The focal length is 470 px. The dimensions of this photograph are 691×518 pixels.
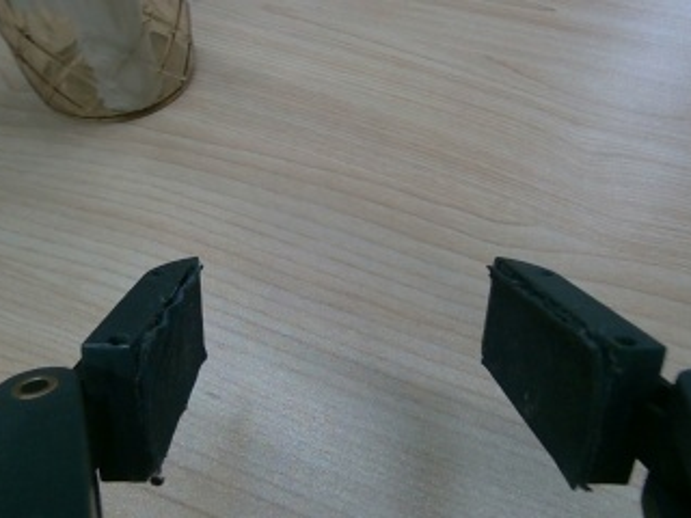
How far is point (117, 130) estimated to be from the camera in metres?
0.183

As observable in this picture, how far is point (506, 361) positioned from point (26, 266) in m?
0.146

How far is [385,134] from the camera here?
0.192 metres

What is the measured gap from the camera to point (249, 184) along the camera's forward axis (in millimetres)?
172

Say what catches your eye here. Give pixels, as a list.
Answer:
- glass cup (100, 52)

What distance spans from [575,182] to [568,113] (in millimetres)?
41

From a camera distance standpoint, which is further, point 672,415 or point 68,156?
point 68,156

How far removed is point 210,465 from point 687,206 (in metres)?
0.185

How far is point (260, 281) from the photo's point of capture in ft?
0.489

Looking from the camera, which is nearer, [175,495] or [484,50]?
[175,495]

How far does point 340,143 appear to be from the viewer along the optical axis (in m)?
0.187

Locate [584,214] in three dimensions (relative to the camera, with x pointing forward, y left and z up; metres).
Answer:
(0.175, -0.085, 0.016)

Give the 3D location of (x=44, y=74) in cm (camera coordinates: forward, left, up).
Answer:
(17.2, 11.7, 7.2)

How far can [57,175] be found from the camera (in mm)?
168

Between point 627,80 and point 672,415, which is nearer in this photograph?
point 672,415

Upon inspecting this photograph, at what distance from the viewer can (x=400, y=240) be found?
0.162 m

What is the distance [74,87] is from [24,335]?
10.2 centimetres

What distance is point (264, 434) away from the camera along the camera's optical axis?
0.123m
